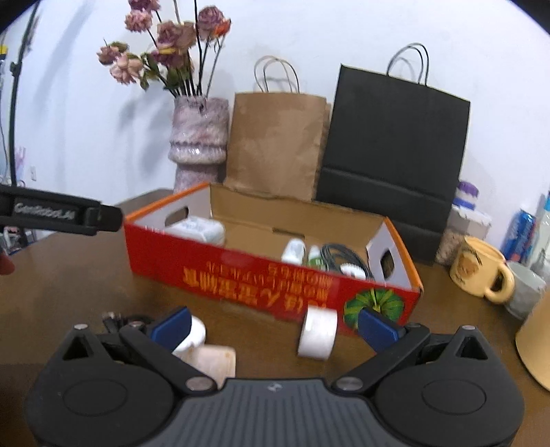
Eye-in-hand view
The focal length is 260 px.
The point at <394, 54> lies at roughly 39.0 cm from the camera.
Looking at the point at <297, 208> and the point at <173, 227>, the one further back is the point at <297, 208>.
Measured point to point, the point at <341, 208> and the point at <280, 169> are 15.8 cm apart.
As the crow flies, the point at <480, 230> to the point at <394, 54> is 41.3 cm.
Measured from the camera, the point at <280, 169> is 50.0 cm away.
